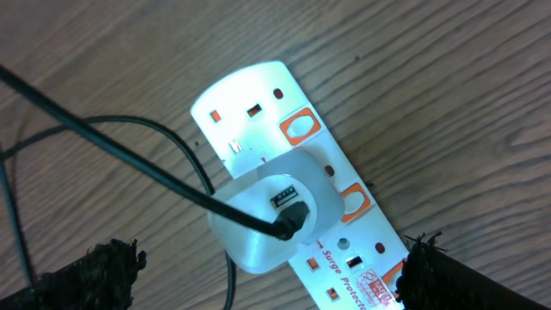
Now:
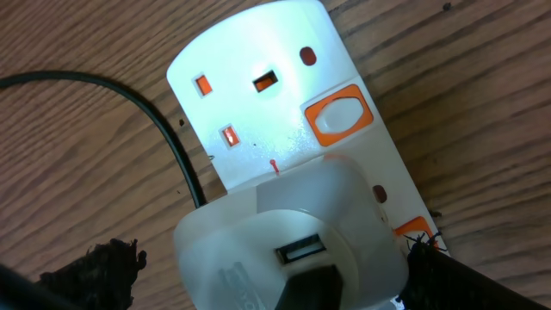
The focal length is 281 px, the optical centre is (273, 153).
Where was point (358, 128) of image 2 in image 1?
[312, 133]
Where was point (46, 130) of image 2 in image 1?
[91, 160]
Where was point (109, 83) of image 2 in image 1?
[143, 121]
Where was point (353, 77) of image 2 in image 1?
[306, 103]
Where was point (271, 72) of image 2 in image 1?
[257, 105]
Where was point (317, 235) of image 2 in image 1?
[292, 187]
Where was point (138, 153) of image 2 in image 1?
[165, 169]
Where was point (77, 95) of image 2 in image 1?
[117, 132]
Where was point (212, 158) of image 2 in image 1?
[224, 161]
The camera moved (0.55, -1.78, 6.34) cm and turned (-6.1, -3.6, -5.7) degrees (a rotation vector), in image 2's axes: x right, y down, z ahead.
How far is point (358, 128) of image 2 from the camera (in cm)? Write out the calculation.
In image 1: (312, 133)
Lens distortion: small
Corrected for the turn = (312, 133) rotated by (6.1, 3.6, 5.7) degrees = (334, 107)
Shift in x = 334 − 358 = -24 px
Pixels from centre = 334 − 273 = 61 px
Depth = (focal length × move right − pixels from centre × move ahead) ÷ shift = (281 × 0.55 − 61 × 6.34) ÷ (-24) = (154.55 − 386.74) ÷ (-24) = -232.19 ÷ (-24) = 9.7 cm
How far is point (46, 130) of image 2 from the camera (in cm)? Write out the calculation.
In image 1: (91, 160)
Lens distortion: small
Corrected for the turn = (91, 160) rotated by (6.1, 3.6, 5.7) degrees = (116, 114)
Shift in x = 116 − 46 = 70 px
Pixels from centre = 116 − 273 = -157 px
Depth = (focal length × move right − pixels from centre × move ahead) ÷ shift = (281 × 0.55 − (-157) × 6.34) ÷ 70 = (154.55 − (-995.38)) ÷ 70 = 1149.93 ÷ 70 = 16.4 cm
